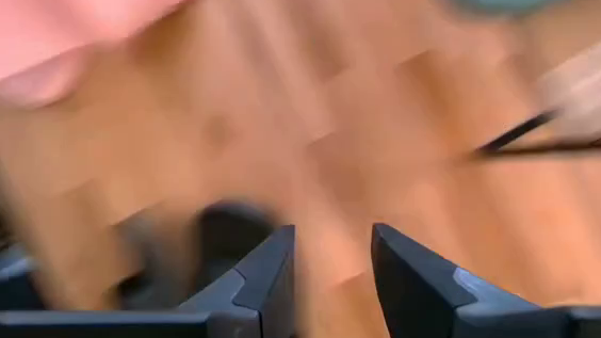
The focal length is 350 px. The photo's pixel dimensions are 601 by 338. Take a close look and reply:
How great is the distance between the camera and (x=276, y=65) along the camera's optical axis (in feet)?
1.177

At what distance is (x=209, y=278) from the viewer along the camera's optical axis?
35.0 centimetres

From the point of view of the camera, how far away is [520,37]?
34.4 centimetres

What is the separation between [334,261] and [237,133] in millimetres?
169

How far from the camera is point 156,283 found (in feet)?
1.228

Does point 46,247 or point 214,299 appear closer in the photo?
point 214,299

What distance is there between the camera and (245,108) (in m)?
0.362

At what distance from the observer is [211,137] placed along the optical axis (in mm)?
365

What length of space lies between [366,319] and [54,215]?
35.8 centimetres

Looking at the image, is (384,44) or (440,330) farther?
(384,44)

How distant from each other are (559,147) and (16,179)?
579 mm

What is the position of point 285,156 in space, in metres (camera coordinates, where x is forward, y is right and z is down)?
(0.361, -0.016, -0.013)

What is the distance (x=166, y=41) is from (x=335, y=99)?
0.187 m

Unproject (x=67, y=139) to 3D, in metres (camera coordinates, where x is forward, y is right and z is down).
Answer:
(0.375, -0.253, -0.032)

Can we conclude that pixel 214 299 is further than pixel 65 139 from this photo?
No

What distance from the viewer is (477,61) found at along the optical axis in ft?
1.140

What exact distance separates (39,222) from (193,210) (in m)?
0.175

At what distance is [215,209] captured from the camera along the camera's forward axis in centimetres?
35.6

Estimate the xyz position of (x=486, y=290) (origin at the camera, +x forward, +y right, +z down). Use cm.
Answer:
(6.3, 3.5, 2.3)

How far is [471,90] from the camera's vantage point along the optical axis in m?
0.349

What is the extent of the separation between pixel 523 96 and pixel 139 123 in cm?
39.9
